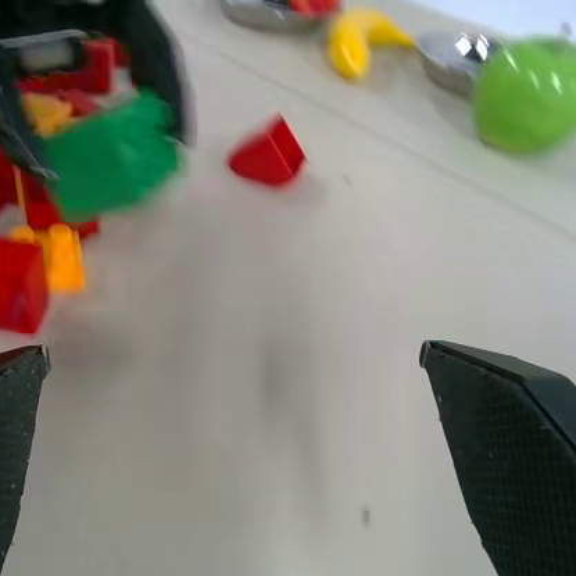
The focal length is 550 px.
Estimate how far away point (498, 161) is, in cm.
37.7
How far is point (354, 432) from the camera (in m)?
0.191
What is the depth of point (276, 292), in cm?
24.3
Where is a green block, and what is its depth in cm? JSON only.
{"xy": [117, 153], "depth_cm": 18.4}
